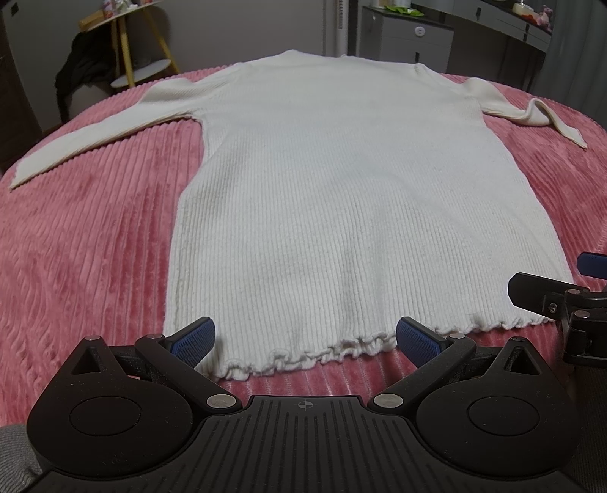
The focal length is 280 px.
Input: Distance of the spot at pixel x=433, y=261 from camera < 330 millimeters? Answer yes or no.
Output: Yes.
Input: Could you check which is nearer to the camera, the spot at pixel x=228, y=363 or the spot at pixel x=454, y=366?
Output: spot at pixel x=454, y=366
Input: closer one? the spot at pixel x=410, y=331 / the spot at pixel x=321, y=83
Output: spot at pixel x=410, y=331
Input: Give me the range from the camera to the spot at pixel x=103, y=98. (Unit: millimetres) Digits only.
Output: 1224
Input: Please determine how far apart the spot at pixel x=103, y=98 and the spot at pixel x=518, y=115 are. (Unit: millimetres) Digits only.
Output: 1936
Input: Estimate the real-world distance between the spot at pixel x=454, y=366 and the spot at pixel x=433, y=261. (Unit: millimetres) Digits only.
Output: 134
